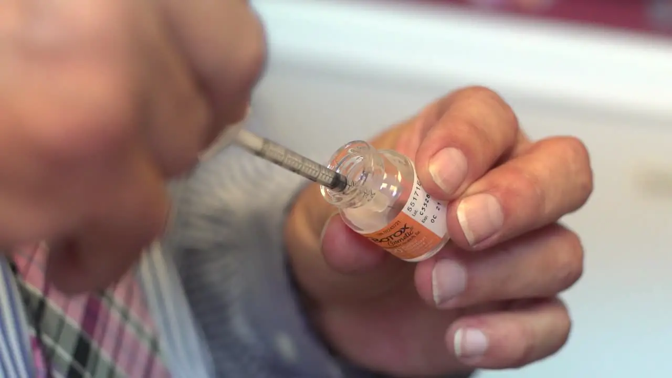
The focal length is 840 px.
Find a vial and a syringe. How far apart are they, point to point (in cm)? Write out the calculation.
Vial: at (388, 201), depth ≈ 21.5 cm
Syringe: at (292, 160), depth ≈ 20.8 cm
Gap across the image ≈ 2.6 cm
Depth gap = 21.5 − 20.8 = 0.7 cm
Distance = √(gap across the image² + depth gap²) = √(2.6² + 0.7²) = 2.7 cm
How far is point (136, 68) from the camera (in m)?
0.154
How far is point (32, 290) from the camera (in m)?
0.234
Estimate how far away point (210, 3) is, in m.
0.169
